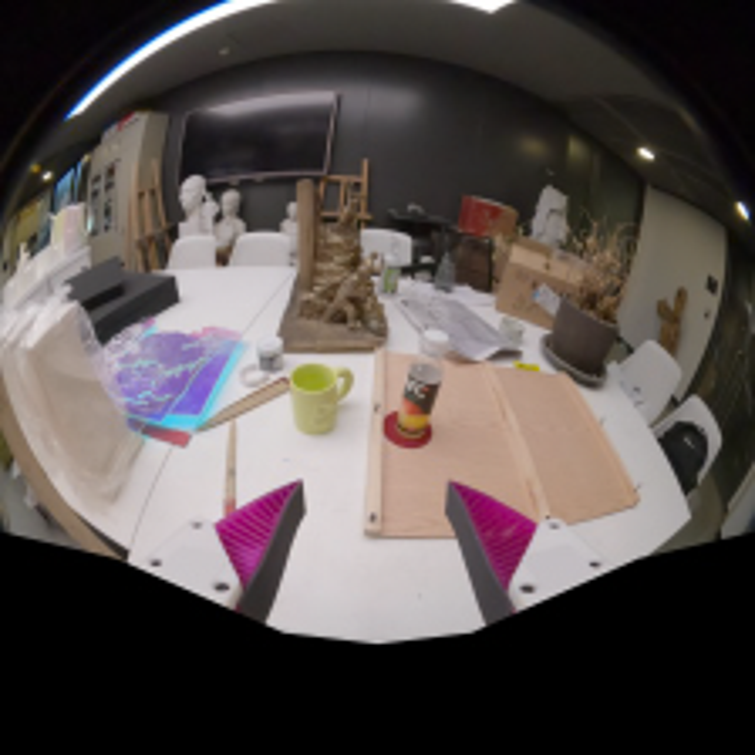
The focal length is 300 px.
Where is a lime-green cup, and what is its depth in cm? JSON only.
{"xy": [318, 406], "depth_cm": 44.5}
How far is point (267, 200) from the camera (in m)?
2.130
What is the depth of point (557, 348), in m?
0.787
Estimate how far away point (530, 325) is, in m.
1.044
